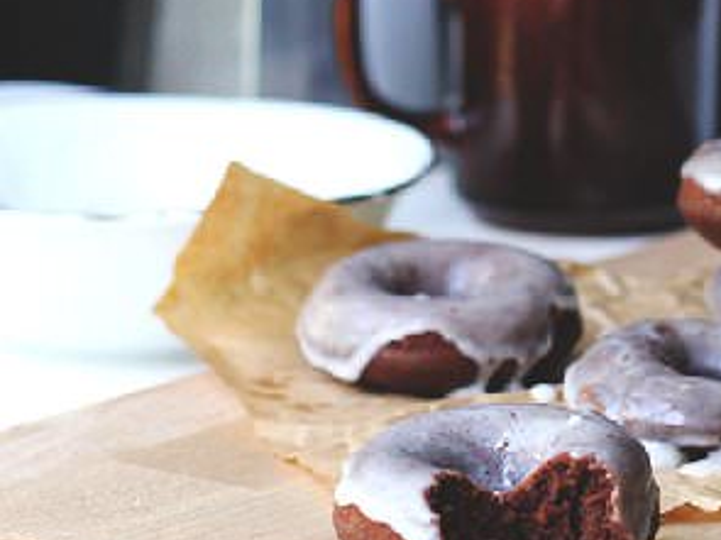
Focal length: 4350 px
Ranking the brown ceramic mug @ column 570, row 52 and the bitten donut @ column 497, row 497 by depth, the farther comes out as the brown ceramic mug.
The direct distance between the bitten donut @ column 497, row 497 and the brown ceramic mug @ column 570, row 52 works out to 33 centimeters.
